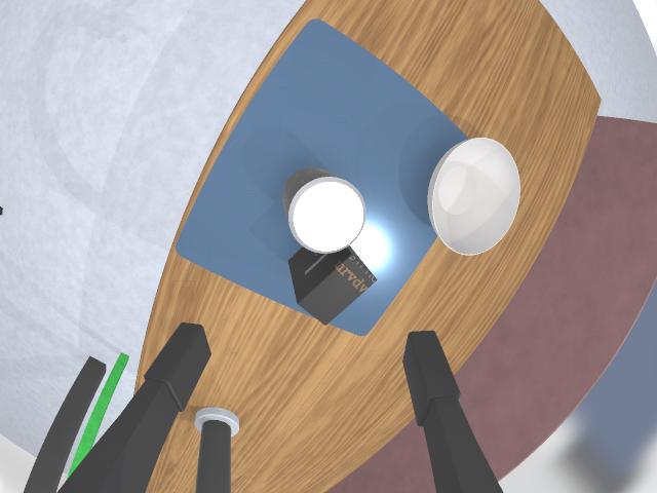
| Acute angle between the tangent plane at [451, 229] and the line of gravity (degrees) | 50 |
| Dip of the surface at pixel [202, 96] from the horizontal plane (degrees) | 0 |
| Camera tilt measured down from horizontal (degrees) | 66 |
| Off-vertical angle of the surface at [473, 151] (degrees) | 47 |
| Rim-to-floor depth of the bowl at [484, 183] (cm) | 5.5 |
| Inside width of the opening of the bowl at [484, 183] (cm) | 16.3 |
